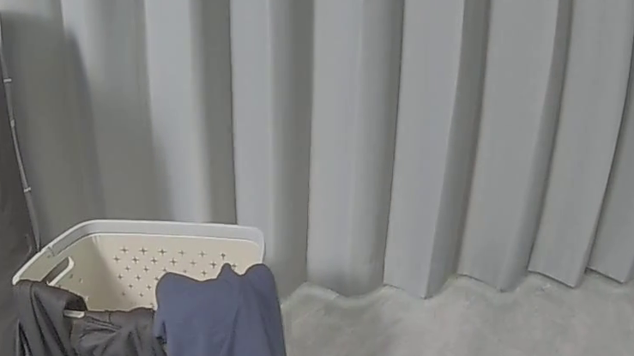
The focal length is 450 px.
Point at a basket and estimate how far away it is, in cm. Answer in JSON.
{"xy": [110, 263], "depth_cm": 86.1}
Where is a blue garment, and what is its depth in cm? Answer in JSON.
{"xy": [219, 327], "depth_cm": 56.0}
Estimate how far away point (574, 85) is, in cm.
96.2
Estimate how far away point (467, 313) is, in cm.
112.4
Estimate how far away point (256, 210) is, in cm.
107.4
